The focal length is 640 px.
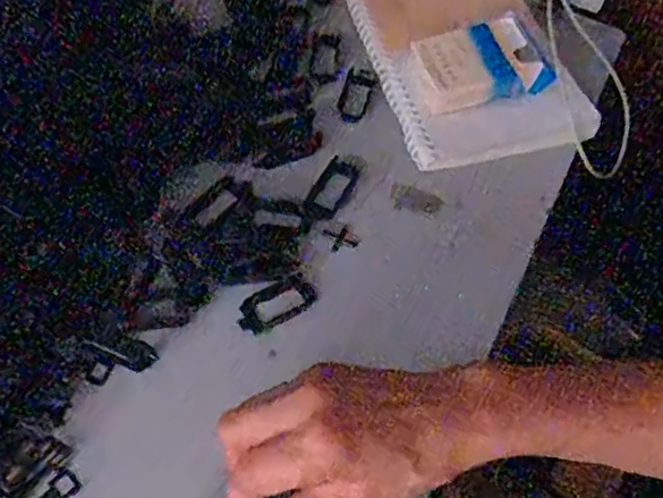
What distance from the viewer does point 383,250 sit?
0.433 m

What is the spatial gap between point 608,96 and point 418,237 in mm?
226

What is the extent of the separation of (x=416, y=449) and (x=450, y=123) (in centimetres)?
25.1

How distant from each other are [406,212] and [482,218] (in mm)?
54

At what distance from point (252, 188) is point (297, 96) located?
9.2cm

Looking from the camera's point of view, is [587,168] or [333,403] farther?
[587,168]

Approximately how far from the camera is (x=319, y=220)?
433mm

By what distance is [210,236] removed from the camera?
0.432 m

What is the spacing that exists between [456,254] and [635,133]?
18.0 cm

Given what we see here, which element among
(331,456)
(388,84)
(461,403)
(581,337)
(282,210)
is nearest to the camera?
(331,456)

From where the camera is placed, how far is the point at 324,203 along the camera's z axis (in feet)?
1.448

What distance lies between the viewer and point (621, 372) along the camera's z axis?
0.378m

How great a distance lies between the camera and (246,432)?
0.996 ft

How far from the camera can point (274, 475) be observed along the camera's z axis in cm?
29.9

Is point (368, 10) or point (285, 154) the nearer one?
point (285, 154)

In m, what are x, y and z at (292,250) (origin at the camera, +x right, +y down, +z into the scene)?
(-0.026, 0.001, 0.428)

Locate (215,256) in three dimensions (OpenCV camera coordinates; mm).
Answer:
(-77, 5, 427)

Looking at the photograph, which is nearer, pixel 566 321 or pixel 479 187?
pixel 566 321

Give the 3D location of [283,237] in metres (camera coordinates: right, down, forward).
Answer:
(-0.032, -0.008, 0.430)

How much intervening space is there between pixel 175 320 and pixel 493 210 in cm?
23.1

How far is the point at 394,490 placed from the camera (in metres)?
0.295

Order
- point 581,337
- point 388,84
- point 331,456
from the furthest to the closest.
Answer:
point 388,84
point 581,337
point 331,456

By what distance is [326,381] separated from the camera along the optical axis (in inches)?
12.14
